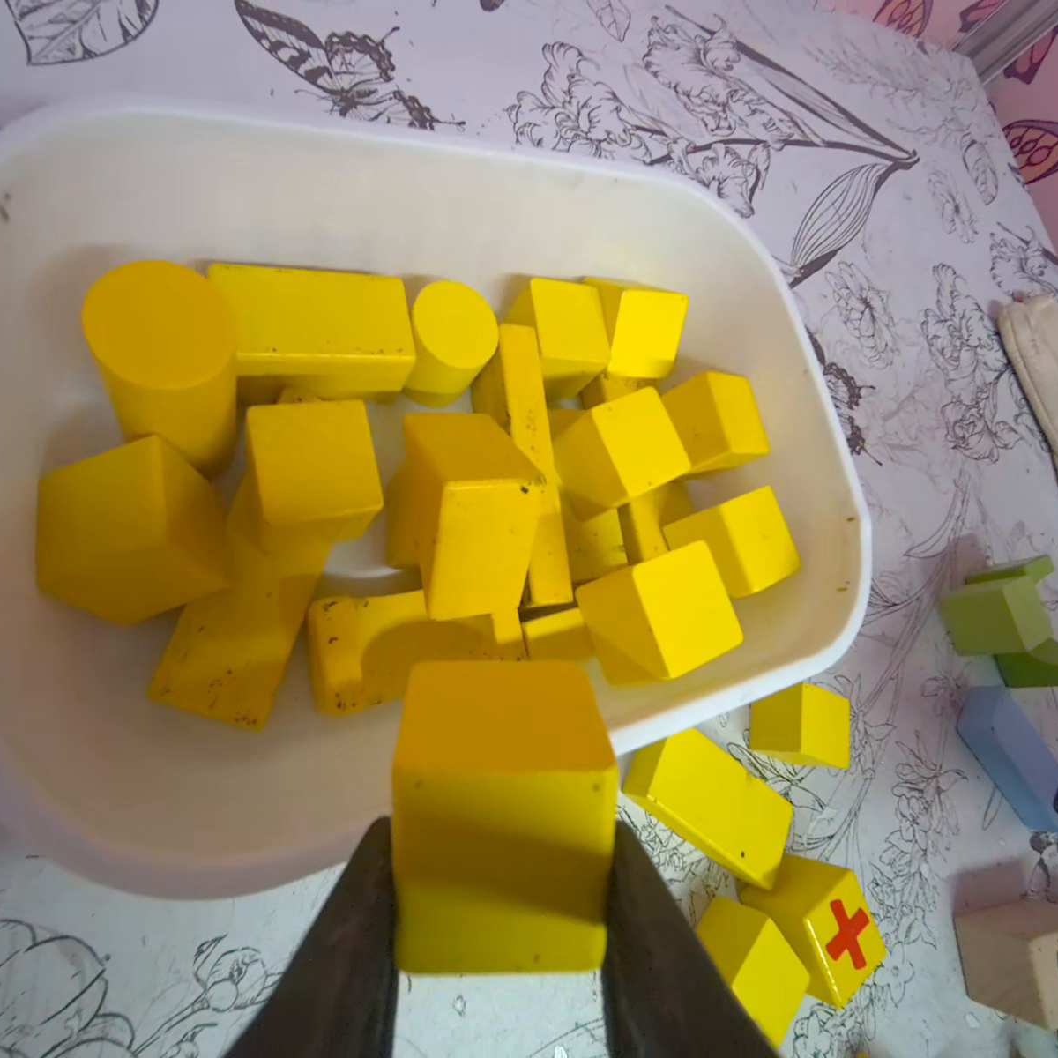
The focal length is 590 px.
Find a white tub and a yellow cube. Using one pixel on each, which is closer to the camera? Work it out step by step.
White tub: at (328, 182), depth ≈ 16.6 cm
Yellow cube: at (501, 733), depth ≈ 8.3 cm
Comparison: 8.3 < 16.6
Closer to the camera: yellow cube
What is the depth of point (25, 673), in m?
0.12
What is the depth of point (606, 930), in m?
0.08
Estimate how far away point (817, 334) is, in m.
0.33
